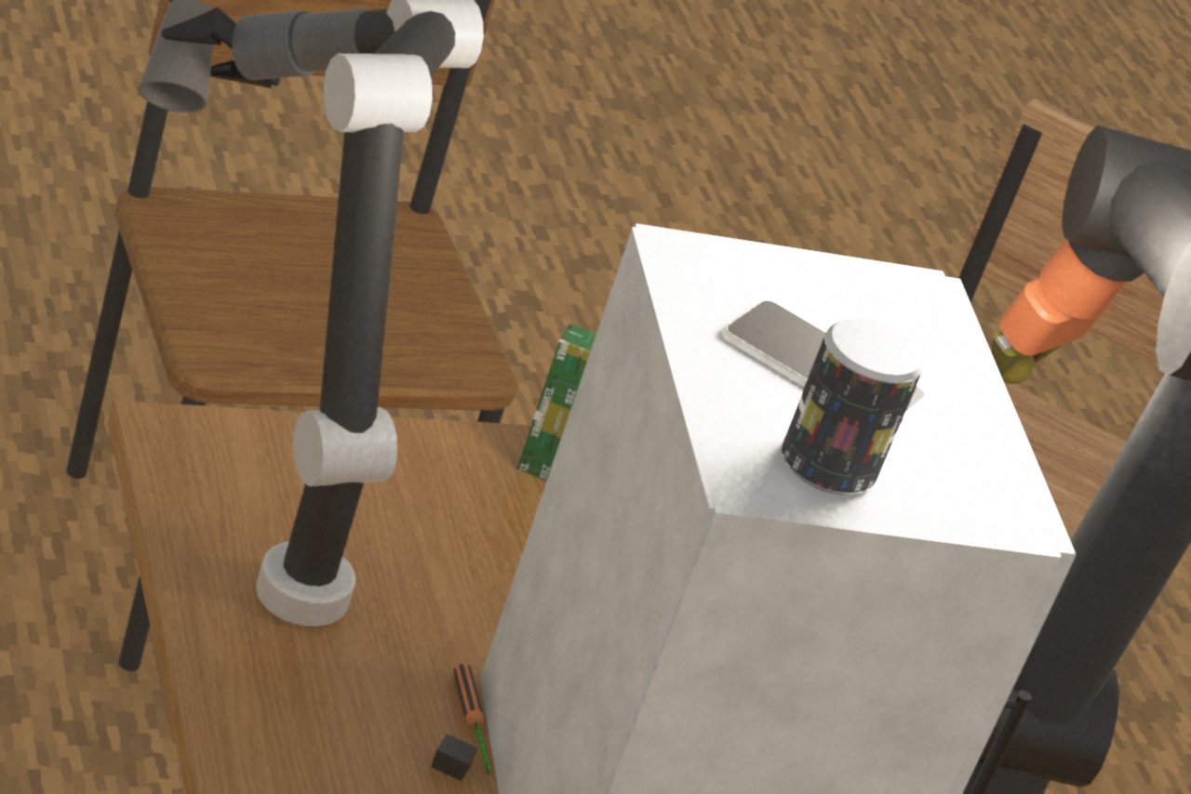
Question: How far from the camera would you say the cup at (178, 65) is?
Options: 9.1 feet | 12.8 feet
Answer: 9.1 feet

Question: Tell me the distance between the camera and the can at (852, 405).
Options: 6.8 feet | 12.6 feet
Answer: 6.8 feet

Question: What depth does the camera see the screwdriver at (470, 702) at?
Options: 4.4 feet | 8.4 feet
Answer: 8.4 feet

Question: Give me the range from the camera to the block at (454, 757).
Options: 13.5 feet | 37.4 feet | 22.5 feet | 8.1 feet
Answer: 8.1 feet

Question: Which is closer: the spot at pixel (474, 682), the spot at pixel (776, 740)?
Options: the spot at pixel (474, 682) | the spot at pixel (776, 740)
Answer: the spot at pixel (776, 740)

